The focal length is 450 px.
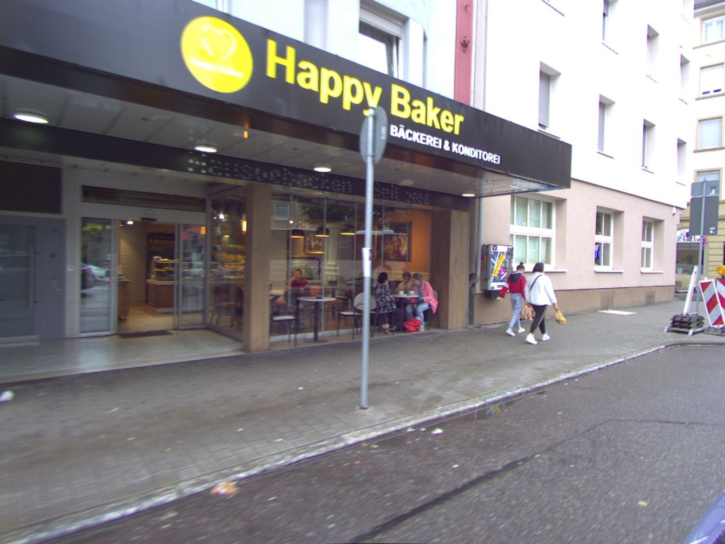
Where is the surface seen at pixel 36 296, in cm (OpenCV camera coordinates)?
(-555, 40, 792)

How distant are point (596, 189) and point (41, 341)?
1446cm

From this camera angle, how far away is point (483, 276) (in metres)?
10.5

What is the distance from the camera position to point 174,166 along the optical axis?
6.29 m

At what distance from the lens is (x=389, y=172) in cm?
784

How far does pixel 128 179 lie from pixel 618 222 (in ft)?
49.0

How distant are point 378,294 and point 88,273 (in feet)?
17.9

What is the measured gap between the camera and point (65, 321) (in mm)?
8168

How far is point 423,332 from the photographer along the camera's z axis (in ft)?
30.3

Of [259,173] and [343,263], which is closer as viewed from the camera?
[259,173]

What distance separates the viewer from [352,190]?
8267 millimetres

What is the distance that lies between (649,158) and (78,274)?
60.7ft

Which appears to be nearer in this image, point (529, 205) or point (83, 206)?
point (83, 206)

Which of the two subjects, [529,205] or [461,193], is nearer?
[461,193]

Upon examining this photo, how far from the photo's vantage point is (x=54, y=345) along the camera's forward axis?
7.91 m

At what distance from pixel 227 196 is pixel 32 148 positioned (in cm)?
452

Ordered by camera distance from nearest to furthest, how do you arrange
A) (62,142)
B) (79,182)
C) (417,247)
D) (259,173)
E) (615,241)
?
1. (62,142)
2. (259,173)
3. (79,182)
4. (417,247)
5. (615,241)

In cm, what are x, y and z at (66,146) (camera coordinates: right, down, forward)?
(-356, -146, 555)

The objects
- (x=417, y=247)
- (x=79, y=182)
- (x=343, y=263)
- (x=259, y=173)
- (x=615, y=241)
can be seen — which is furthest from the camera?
(x=615, y=241)

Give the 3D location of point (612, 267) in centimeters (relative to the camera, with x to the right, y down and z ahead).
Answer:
(867, -14, 1523)

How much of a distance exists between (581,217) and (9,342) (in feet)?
45.4

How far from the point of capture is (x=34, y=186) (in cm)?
779

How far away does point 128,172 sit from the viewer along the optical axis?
8662 millimetres
